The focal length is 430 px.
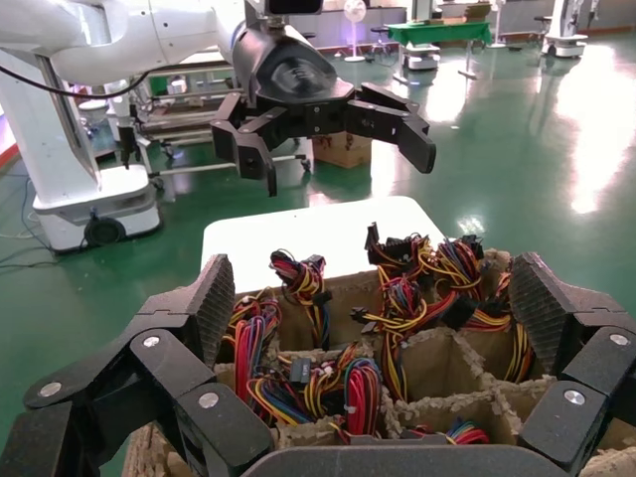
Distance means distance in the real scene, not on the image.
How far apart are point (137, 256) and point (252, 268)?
1.56 meters

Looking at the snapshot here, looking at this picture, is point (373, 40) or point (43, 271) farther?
point (373, 40)

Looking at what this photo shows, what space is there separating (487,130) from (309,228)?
301.6cm

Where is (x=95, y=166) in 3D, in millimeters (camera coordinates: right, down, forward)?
(-1163, -378, 2336)

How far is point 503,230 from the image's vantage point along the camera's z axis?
226.8 centimetres

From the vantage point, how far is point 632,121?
356.5 centimetres

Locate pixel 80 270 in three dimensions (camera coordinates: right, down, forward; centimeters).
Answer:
(-119.3, 16.4, 224.3)

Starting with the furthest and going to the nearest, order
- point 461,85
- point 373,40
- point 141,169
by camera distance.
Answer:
point 373,40 > point 461,85 > point 141,169

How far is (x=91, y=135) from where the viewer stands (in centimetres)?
410.4

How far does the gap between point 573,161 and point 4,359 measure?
11.246ft

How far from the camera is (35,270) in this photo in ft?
7.40

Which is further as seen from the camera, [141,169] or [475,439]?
[141,169]

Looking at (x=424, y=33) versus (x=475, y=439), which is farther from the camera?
(x=424, y=33)

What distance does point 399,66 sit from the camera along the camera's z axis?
6017 millimetres

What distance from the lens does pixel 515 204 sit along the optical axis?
8.184 ft

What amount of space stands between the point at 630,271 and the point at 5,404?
2.59 metres

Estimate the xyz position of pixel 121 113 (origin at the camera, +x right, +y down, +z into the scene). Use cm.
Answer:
(-96.1, -61.3, 218.3)

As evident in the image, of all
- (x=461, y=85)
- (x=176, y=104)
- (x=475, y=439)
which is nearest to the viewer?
(x=475, y=439)

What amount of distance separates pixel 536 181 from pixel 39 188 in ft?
9.24

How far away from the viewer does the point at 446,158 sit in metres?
3.15

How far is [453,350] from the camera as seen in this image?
0.43 m

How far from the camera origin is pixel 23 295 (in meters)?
2.09

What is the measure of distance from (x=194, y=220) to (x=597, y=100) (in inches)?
157.84
